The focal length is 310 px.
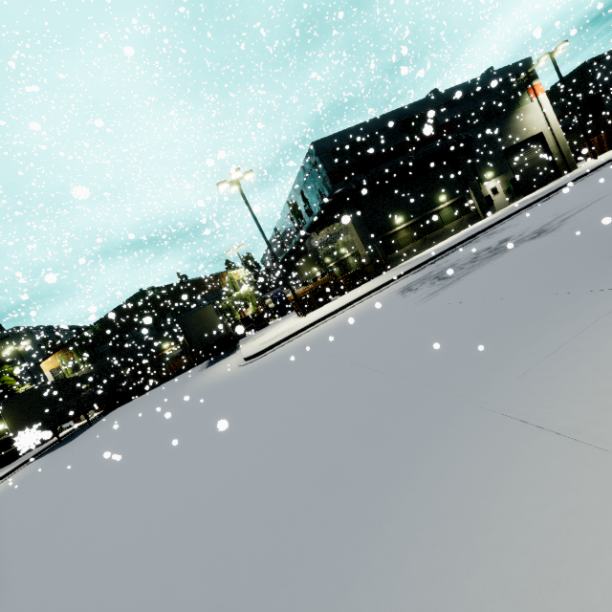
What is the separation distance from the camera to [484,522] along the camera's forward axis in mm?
2152

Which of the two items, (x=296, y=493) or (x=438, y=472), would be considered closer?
(x=438, y=472)

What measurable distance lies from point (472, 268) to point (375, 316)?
3653 mm

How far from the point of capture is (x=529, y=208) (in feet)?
60.3

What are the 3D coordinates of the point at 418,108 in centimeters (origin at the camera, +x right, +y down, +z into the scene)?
(905, -1590, 2464)

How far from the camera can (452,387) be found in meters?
4.00

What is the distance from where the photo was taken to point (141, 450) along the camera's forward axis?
29.0 feet

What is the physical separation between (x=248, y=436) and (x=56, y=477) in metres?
10.2

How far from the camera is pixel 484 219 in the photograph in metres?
24.2

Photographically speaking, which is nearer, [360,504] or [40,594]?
[360,504]

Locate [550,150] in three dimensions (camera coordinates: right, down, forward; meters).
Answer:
(22.24, -14.15, 27.86)

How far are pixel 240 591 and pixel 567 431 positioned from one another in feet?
10.0

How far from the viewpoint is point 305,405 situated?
19.3 feet

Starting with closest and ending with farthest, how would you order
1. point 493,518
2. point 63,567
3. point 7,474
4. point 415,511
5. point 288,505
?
1. point 493,518
2. point 415,511
3. point 288,505
4. point 63,567
5. point 7,474

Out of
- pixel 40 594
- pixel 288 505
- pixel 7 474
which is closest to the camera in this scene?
pixel 288 505

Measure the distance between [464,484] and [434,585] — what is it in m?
0.83

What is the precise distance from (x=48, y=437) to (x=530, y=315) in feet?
29.6

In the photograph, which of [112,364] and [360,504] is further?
[112,364]

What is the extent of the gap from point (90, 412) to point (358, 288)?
32883 millimetres

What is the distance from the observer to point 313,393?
6.34 m

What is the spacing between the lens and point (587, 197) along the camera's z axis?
12617 mm

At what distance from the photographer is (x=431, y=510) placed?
8.02 ft

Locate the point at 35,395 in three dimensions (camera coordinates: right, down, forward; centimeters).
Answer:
(-1742, 577, 1973)
